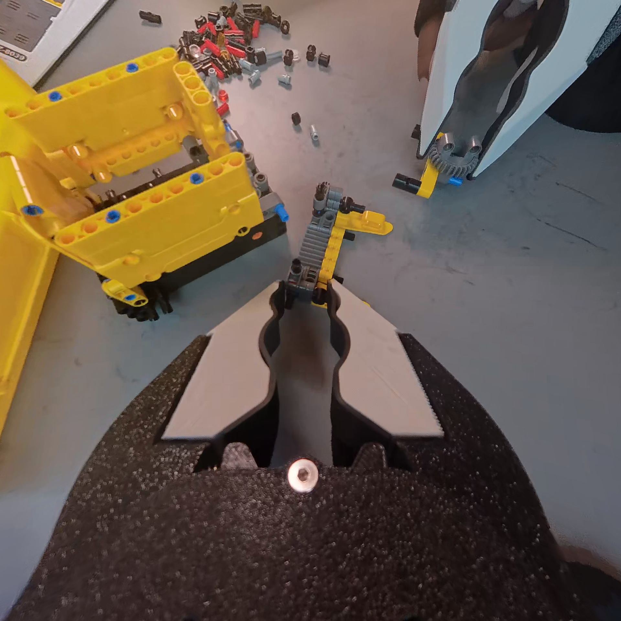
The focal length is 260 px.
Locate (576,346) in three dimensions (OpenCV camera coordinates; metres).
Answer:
(0.163, 0.022, 0.160)

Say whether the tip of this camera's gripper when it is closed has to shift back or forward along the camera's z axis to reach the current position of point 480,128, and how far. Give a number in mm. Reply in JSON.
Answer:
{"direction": "forward", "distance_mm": 49}

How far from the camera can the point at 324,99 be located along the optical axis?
20.5cm

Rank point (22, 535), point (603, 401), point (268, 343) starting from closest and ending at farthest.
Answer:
point (268, 343)
point (22, 535)
point (603, 401)

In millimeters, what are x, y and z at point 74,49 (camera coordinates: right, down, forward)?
(-189, -209, 209)

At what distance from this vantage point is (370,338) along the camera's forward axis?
0.094m

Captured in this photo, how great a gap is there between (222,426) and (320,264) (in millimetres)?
116

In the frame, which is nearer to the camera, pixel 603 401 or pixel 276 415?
pixel 276 415

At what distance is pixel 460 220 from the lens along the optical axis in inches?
7.12

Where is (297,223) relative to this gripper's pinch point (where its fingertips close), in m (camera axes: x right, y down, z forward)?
(-0.009, -0.044, 0.023)

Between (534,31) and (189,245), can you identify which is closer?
(189,245)

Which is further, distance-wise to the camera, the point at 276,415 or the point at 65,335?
the point at 65,335

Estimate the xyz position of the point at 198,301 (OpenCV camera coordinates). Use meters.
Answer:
(-0.069, -0.005, 0.160)

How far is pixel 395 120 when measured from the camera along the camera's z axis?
20.2 centimetres

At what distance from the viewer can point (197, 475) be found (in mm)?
52

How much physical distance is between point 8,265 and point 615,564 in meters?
0.326

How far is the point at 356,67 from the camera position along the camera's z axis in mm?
214

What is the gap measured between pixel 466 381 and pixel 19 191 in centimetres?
22.1

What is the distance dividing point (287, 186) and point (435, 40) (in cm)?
12.2

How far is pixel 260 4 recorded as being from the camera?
22.2 centimetres

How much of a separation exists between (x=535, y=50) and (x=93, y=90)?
9.35 inches

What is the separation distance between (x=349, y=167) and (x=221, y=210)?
4.66 inches

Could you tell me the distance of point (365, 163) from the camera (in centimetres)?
19.1

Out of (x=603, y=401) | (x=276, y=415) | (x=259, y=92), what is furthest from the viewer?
(x=259, y=92)

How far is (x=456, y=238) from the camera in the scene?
0.177 meters

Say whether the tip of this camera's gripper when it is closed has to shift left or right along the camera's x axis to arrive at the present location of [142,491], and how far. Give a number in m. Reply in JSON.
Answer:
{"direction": "left", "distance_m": 0.034}

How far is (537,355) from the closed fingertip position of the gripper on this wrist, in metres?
0.144
